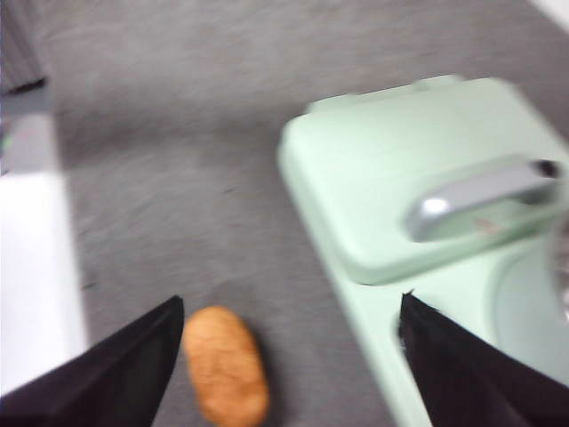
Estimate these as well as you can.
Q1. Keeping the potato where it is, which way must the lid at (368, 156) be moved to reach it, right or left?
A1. left

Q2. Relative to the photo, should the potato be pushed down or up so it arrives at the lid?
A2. up

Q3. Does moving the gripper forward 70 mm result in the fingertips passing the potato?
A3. no

